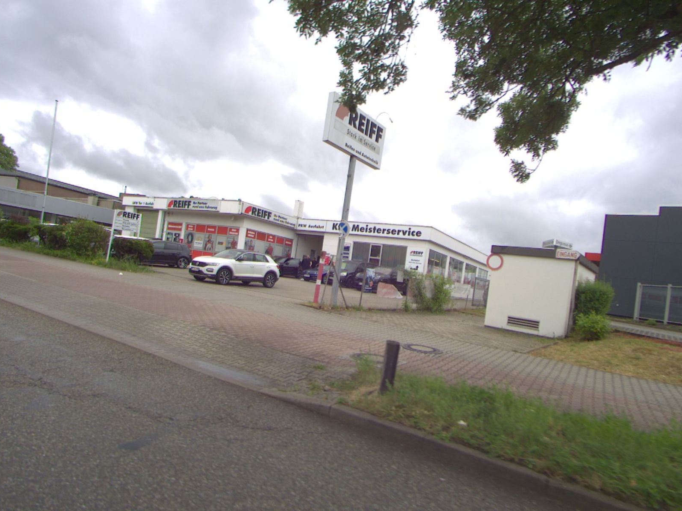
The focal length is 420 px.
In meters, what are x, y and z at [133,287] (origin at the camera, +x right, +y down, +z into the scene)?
(-6.25, 0.93, 12.66)

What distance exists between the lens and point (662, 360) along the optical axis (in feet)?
29.7

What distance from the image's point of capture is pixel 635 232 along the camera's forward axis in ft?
70.4

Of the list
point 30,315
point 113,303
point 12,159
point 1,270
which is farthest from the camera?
point 12,159

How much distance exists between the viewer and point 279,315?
34.9 ft

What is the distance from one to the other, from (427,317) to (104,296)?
1047 centimetres

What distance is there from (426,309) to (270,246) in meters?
18.0

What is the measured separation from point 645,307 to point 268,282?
18641 mm

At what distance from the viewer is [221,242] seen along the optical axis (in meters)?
31.3

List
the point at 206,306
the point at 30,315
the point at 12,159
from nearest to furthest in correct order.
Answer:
the point at 30,315, the point at 206,306, the point at 12,159

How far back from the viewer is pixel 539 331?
526 inches

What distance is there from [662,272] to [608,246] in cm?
260

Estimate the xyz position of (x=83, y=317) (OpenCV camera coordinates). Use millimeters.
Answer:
(-4789, 1107, 7816)

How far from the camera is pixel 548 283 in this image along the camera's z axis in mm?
13364

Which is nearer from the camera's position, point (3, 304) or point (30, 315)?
point (30, 315)

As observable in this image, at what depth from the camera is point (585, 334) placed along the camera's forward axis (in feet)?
39.7

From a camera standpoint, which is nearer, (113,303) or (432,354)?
(432,354)

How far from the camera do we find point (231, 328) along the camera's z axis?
26.8 feet

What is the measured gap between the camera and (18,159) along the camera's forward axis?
64.0 ft

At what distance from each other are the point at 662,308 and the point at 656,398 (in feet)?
57.1

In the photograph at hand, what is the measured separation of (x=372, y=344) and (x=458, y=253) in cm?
2782

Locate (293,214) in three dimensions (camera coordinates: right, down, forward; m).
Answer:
(-4.07, -3.33, 35.83)
